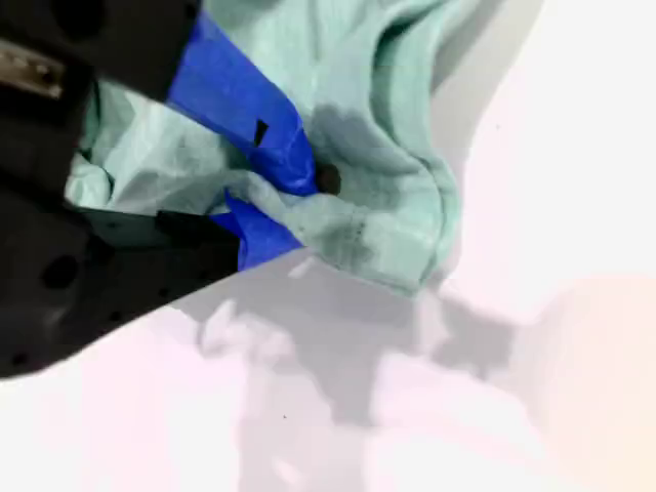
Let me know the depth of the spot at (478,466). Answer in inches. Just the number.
3.6
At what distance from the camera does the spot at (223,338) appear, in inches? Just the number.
5.9
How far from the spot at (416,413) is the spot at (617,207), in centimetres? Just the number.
6.4
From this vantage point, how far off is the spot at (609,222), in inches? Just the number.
2.9
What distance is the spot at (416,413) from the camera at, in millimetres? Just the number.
101
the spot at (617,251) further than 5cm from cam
Yes.
